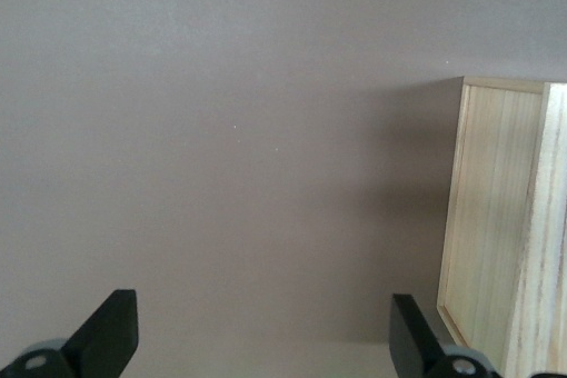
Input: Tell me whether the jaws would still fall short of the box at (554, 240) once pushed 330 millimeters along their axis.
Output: Nope.
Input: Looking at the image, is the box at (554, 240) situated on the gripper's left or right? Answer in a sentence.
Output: The side of the gripper that the box at (554, 240) is on is the right.
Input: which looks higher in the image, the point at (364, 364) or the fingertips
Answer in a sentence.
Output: In the image, the fingertips appear higher than the point at (364, 364).
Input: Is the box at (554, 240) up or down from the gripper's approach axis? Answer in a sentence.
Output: To aim directly at the box at (554, 240), the end effector must shift, in its own frame, down.
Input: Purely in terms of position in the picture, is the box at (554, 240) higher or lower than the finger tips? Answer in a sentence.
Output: In the picture, the box at (554, 240) appears higher than the finger tips.
